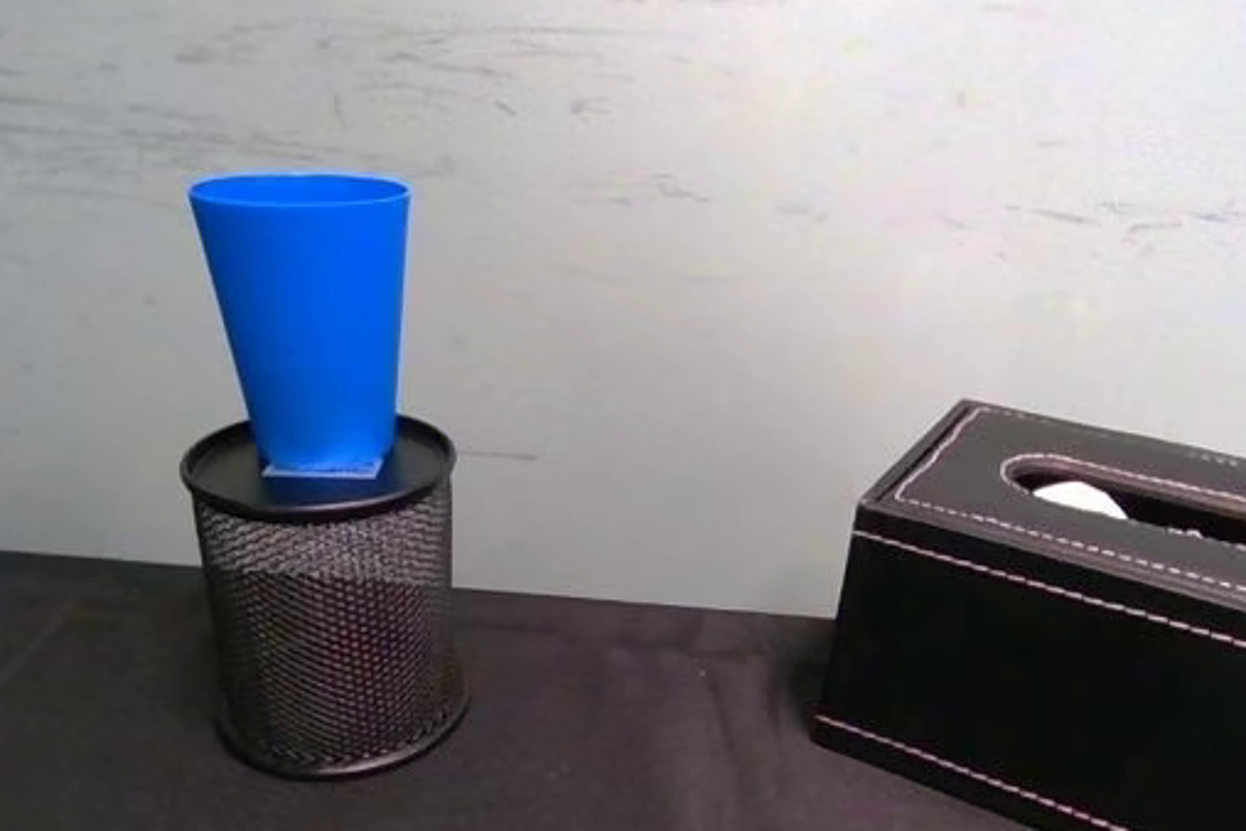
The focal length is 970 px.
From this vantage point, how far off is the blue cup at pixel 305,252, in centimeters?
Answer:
approx. 26.1 cm
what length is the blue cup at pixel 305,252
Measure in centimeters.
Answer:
approx. 9.4 cm
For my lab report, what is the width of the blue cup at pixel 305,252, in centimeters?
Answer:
approx. 5.0 cm
